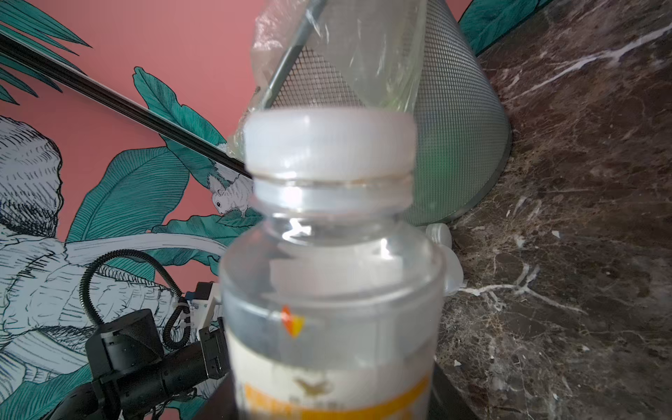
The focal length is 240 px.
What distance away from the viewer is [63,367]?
52.6cm

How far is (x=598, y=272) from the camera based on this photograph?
20.4 cm

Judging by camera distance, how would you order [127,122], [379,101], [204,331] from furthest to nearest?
[127,122]
[204,331]
[379,101]

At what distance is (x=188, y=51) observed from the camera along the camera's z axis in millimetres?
555

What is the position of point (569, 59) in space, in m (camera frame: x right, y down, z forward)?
(0.287, -0.181, 0.287)

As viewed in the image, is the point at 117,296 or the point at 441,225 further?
the point at 117,296

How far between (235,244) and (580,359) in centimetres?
28.2

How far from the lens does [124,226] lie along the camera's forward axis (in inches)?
25.62

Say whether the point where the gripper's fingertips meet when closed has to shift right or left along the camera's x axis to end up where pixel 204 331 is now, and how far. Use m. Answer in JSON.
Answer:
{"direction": "left", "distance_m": 0.193}

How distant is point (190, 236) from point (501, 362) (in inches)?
31.67

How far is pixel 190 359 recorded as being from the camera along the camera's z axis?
340 millimetres

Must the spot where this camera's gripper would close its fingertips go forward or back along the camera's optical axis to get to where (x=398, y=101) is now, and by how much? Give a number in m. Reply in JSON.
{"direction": "forward", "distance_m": 0.098}

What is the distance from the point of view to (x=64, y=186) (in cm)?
60.0

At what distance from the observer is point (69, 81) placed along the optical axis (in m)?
0.64

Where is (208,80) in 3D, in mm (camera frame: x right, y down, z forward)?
(-326, -336, 614)

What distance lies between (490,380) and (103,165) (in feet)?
3.12

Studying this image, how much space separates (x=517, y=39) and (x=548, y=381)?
1.395ft

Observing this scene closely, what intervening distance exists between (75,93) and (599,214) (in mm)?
1115

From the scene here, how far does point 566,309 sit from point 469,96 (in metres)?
0.21

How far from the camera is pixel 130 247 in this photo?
0.65 m

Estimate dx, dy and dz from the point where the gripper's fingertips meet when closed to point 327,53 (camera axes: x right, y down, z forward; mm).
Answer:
(-3, -153, 62)

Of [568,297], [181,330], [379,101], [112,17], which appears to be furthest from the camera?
[112,17]

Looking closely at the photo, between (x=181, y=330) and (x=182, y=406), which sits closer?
(x=182, y=406)

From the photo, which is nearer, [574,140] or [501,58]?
[574,140]

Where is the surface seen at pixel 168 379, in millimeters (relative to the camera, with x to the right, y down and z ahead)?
(-230, 210, 326)

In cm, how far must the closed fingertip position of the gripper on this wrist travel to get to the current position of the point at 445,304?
25.4

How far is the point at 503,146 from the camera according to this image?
0.953ft
